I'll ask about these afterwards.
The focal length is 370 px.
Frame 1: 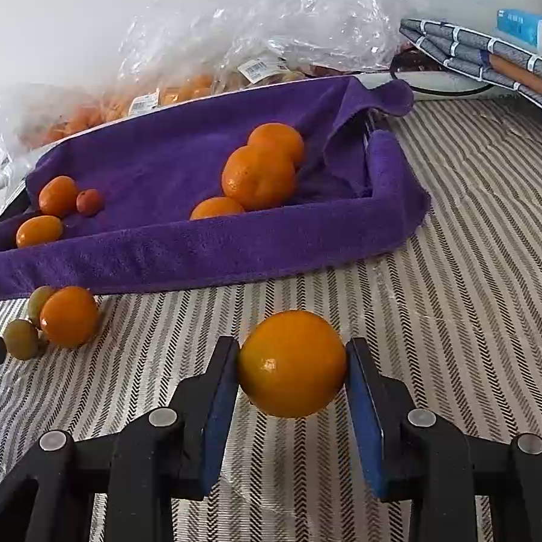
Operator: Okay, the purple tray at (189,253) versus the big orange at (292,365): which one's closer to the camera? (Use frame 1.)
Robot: the big orange
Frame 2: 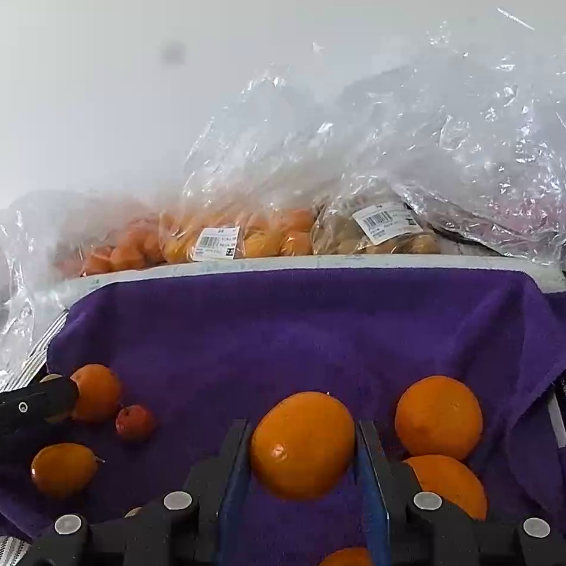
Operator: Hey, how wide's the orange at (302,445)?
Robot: approx. 1.4 inches
